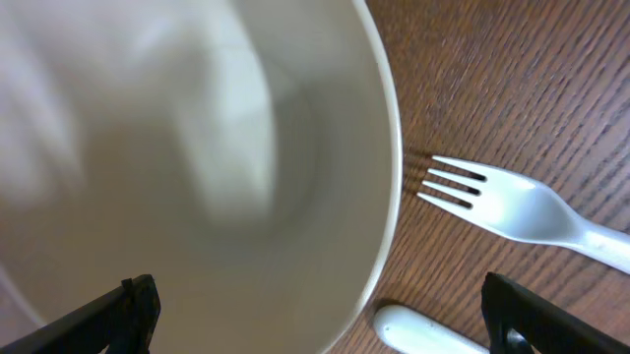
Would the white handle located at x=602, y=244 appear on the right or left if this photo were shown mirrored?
left
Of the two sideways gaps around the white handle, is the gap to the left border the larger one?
yes
